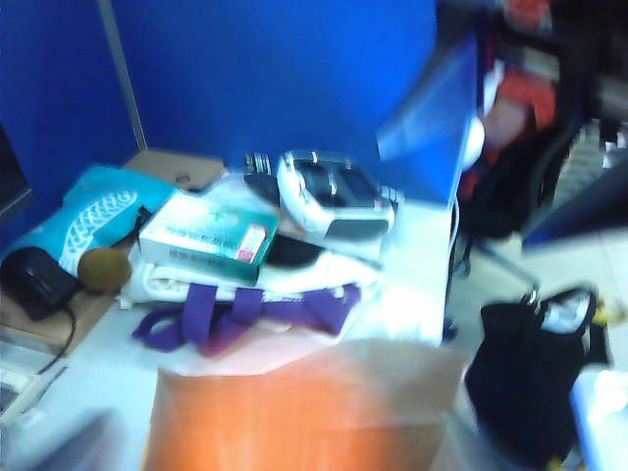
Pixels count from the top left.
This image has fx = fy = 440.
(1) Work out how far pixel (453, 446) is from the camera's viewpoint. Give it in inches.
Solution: about 3.4 inches
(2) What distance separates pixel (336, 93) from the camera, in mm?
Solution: about 718 millimeters
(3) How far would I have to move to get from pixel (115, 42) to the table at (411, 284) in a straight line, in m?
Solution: about 0.609 meters
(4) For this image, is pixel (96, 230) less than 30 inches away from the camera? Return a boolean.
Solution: true
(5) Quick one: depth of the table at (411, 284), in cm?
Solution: about 64.1 centimeters
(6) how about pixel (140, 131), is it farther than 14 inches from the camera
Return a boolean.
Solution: true
